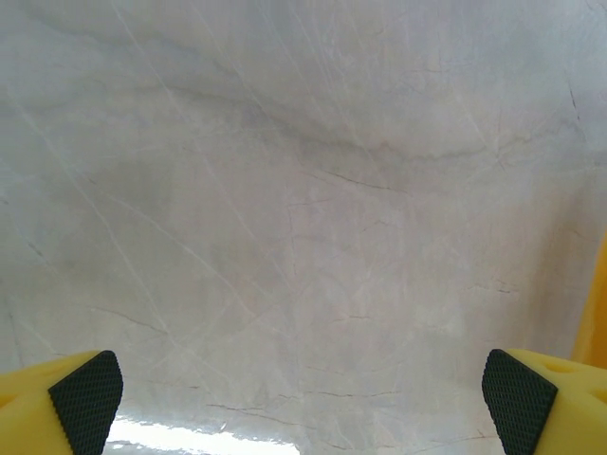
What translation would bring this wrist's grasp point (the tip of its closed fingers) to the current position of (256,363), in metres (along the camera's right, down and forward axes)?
(-0.017, 0.016, 0.049)

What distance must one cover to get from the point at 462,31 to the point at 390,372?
0.523 feet

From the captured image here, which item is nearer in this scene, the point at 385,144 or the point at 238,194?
the point at 238,194

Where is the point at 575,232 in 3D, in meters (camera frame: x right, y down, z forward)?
(0.165, 0.002, 0.219)

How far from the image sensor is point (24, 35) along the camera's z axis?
10.4 centimetres

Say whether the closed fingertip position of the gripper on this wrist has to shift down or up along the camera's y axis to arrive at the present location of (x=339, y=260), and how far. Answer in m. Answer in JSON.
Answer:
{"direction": "up", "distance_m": 0.022}

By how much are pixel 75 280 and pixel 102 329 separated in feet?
0.06

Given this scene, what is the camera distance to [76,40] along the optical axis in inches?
4.28

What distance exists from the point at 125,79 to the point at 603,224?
27.4 cm

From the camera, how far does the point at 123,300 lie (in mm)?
120

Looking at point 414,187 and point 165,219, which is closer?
point 165,219

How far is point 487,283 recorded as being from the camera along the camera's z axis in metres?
0.19

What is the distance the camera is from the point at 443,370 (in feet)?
0.60

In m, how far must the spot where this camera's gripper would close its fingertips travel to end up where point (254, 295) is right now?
0.05

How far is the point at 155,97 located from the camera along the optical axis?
0.390 ft

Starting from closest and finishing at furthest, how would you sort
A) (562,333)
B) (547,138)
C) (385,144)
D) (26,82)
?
(26,82), (385,144), (547,138), (562,333)

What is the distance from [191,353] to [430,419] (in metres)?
0.13

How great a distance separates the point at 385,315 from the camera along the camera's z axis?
0.17m

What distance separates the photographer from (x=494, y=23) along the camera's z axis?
0.582 feet

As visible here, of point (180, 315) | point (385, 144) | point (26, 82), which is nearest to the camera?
point (26, 82)

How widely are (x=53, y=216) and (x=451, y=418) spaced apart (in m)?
0.20

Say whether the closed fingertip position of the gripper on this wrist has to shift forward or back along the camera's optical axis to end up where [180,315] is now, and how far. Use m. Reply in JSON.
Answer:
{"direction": "forward", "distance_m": 0.035}

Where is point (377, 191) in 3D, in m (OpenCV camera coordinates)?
(0.033, -0.016, 0.157)

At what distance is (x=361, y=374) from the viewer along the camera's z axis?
0.533 ft

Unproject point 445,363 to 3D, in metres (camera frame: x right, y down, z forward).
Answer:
(0.073, 0.067, 0.183)

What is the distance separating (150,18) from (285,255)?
91 millimetres

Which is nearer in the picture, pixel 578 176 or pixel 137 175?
pixel 137 175
